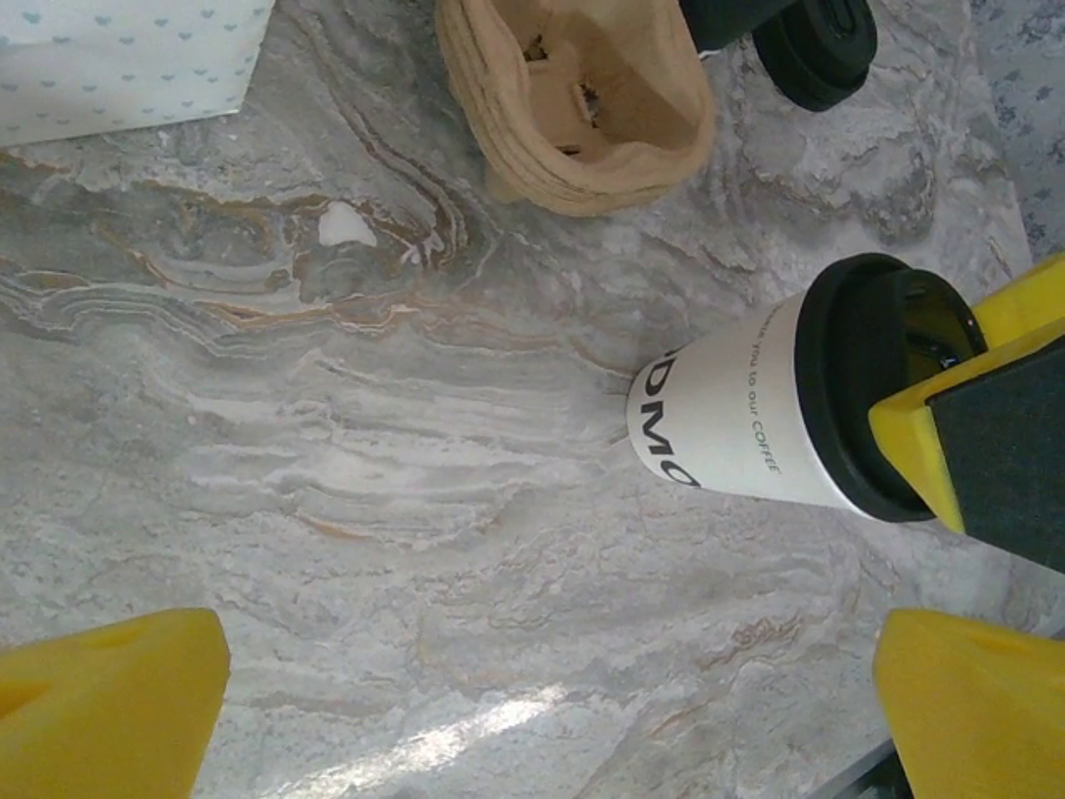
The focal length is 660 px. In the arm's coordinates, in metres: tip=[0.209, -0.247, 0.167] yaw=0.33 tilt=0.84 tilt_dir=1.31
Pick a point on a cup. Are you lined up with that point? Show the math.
Cup: pixel (749, 416)
Spot straight below the gripper: (311, 589)
Gap right in the picture ≈ 0.123 m
Gap up in the picture ≈ 0.058 m
Picture right, in the arm's axes = (cos(yaw), sin(yaw)) = (cos(0.33), sin(0.33)) = (0.946, 0.324)
Picture up, in the arm's axes = (-sin(yaw), cos(yaw)) = (-0.324, 0.946)
Move = gap right × picture right + gap up × picture up = 0.123 × (0.946, 0.324) + 0.058 × (-0.324, 0.946) = (0.098, 0.095) m
New position = tip + move = (0.209, -0.247) + (0.098, 0.095) = (0.307, -0.152) m
Length of the move = √(0.098² + 0.095²) = 0.136 m
Lined up (within 0.02 m)? 0.136 ≥ 0.02, so no
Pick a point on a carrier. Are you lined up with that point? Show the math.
Carrier: pixel (574, 100)
Spot straight below the gripper: (311, 589)
Gap right in the picture ≈ 0.089 m
Gap up in the picture ≈ 0.205 m
Picture right, in the arm's axes = (cos(yaw), sin(yaw)) = (cos(0.33), sin(0.33)) = (0.946, 0.324)
Picture up, in the arm's axes = (-sin(yaw), cos(yaw)) = (-0.324, 0.946)
Move = gap right × picture right + gap up × picture up = 0.089 × (0.946, 0.324) + 0.205 × (-0.324, 0.946) = (0.018, 0.223) m
New position = tip + move = (0.209, -0.247) + (0.018, 0.223) = (0.227, -0.024) m
Length of the move = √(0.018² + 0.223²) = 0.224 m
Lined up (within 0.02 m)? 0.224 ≥ 0.02, so no
